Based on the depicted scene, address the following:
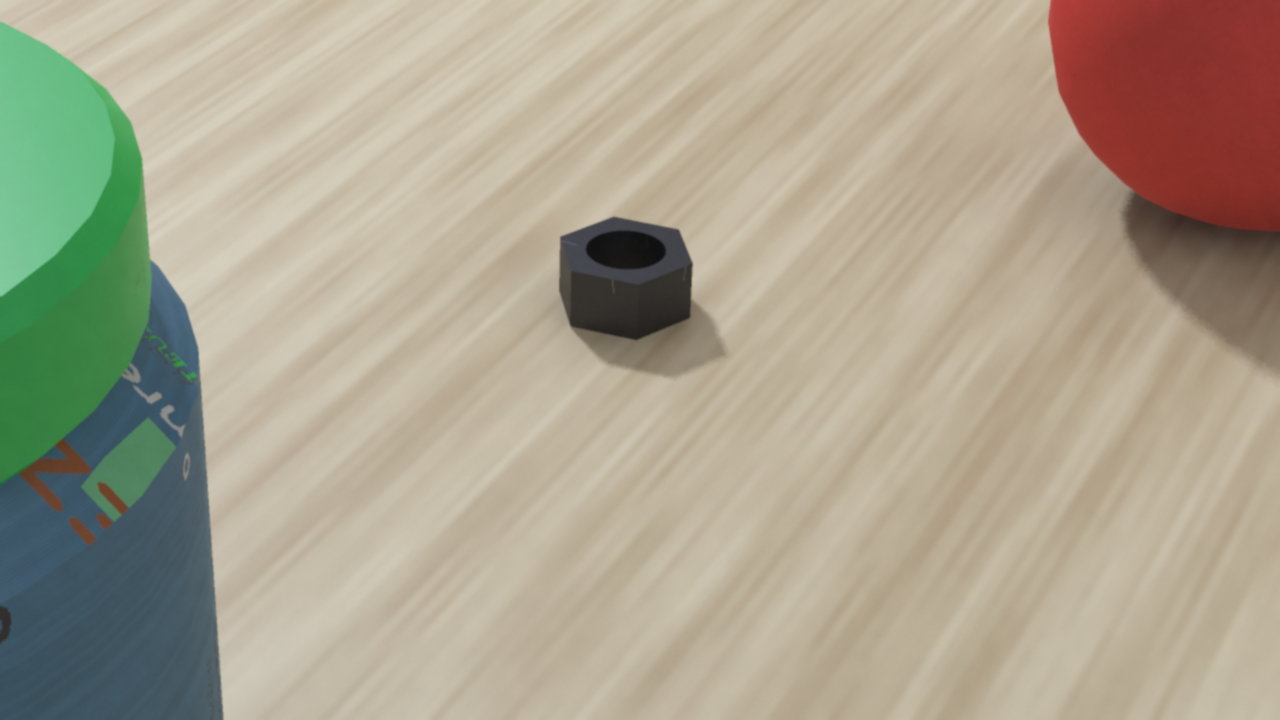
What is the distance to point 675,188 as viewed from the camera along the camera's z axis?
1.448ft

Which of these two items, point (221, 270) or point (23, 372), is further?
point (221, 270)

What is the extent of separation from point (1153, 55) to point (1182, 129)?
0.013 meters

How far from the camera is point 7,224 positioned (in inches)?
7.47

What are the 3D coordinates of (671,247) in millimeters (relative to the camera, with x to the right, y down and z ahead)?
(5, -18, 402)

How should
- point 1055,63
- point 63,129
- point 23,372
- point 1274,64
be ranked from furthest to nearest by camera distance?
point 1055,63 → point 1274,64 → point 63,129 → point 23,372

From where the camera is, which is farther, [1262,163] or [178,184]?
[178,184]

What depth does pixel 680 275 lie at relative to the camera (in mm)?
397

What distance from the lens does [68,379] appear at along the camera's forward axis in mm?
188

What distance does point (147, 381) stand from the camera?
20.3 cm

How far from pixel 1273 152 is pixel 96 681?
10.06 inches

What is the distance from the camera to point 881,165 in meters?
0.451

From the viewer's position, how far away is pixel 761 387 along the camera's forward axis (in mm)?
387

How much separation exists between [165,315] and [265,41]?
11.08 inches

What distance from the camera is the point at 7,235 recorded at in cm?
18.8

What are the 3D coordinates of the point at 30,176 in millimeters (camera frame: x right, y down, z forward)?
(-47, -14, 196)

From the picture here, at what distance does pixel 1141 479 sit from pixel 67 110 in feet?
0.672
